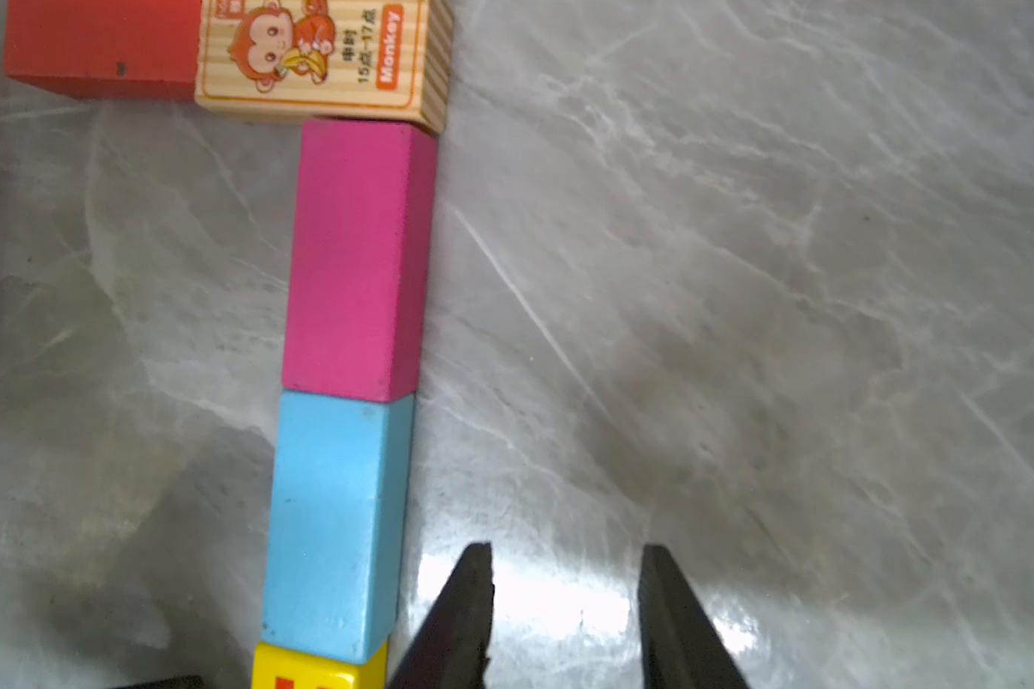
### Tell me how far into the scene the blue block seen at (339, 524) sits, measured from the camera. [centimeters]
12.0

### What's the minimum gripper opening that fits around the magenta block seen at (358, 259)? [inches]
1.2

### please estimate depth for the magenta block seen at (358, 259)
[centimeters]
11.8

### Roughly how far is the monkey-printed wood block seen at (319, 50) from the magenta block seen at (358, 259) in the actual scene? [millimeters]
48

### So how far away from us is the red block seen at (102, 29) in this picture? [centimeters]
13.1

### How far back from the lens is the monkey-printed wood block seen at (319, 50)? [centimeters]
12.1

